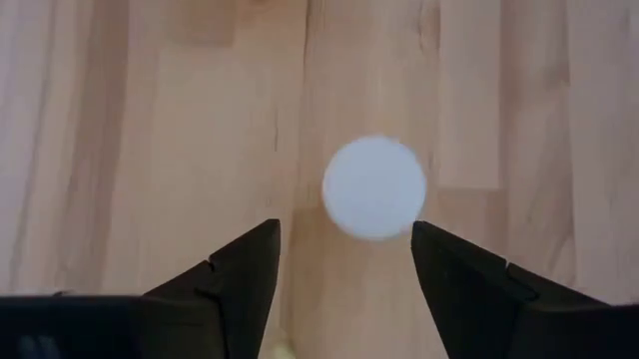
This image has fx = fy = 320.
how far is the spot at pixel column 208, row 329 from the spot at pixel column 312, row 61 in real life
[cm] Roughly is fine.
Around 19 cm, point to point.
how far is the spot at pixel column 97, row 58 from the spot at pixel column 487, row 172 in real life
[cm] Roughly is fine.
Around 26 cm, point to point.
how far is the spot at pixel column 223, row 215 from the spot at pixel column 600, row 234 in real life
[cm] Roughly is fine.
Around 25 cm, point to point.
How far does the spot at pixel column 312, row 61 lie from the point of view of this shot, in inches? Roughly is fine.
Looks like 8 in.
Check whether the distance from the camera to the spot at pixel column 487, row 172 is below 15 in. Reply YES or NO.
YES.
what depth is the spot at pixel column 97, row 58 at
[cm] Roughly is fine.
The depth is 20 cm.
